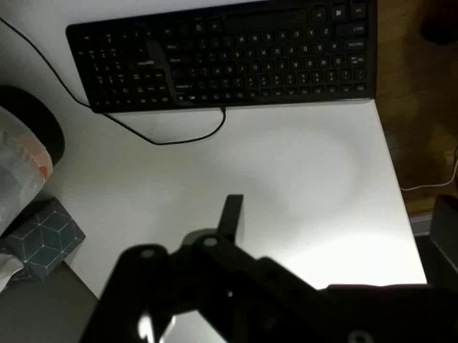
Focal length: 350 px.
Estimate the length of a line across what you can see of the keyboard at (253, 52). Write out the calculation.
Actual span ≈ 44.9 cm
Edge pixels: (75, 63), (376, 46)
Span in the image = √((376 - 75)² + (63 - 46)²) = 301 px
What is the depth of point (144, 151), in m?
0.63
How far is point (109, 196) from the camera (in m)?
0.71
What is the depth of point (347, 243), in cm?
63.6
